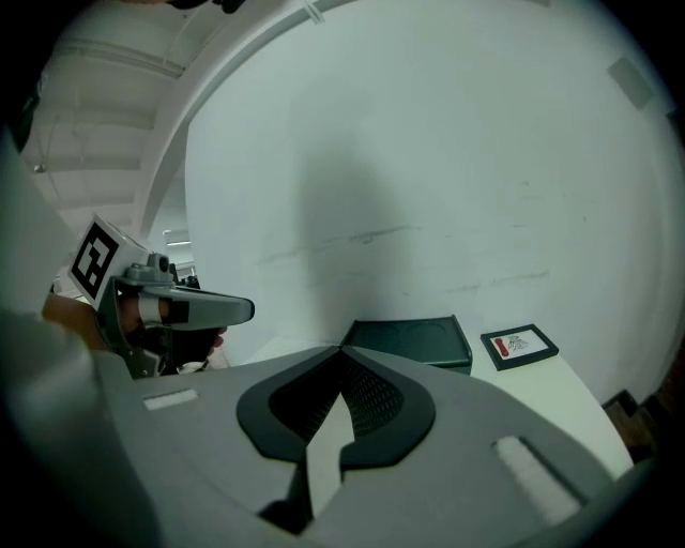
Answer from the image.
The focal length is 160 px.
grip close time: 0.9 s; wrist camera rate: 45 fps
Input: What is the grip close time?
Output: The grip close time is 0.9 s.
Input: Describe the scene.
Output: A gripper is held over a white table against a plain, scuffed white wall. A dark green tray-like object and a small black-framed picture sit on the table. On the left, a hand holds another gripper with a black and white square marker on it.
Input: Identify whichever of the point at (380, 151) and the point at (323, 189) lies farther from the camera. Answer in a sentence.
Output: That would be the point at (323, 189).
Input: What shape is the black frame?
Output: The black frame is rectangular.
Input: How far back from the lens is the box at (413, 341)? Roughly is fine. Tell me briefly.
Output: About 292 mm from the camera.
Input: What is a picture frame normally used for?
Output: Displaying a picture
Input: Pick the farther one: the point at (426, 278) or the point at (234, 255). Answer in a sentence.
Output: It's the point at (234, 255).
